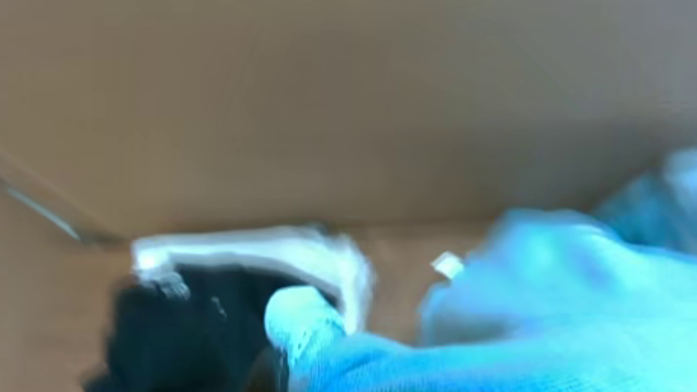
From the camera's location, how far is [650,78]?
36.5cm

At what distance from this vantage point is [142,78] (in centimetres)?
38.0

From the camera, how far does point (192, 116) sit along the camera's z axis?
0.42 metres

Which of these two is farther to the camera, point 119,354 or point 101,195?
point 101,195

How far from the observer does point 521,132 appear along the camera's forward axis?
1.389ft

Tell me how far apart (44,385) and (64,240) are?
0.700 feet

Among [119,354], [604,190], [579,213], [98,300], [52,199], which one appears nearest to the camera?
[119,354]

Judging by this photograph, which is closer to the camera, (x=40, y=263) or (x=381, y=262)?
(x=381, y=262)

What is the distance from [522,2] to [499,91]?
0.08 metres

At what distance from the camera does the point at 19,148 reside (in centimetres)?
48.4

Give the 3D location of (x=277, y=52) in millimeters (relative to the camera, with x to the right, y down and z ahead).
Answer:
(-51, -103, 351)

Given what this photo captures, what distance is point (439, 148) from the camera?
447mm

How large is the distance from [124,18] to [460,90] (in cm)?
24.8

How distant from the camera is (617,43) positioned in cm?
33.8

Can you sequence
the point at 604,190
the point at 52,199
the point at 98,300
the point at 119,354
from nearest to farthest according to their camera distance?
the point at 119,354 < the point at 604,190 < the point at 52,199 < the point at 98,300

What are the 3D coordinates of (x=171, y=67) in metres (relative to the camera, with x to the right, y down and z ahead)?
(-0.136, -0.099, 0.368)

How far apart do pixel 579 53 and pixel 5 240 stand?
2.226ft

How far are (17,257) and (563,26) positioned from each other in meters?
0.69

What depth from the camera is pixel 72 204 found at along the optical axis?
0.59 m

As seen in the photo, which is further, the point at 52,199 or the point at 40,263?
the point at 40,263

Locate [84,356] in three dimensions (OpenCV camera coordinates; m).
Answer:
(-0.342, 0.208, 0.606)

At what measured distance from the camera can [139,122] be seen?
432 mm

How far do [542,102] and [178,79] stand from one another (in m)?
0.28
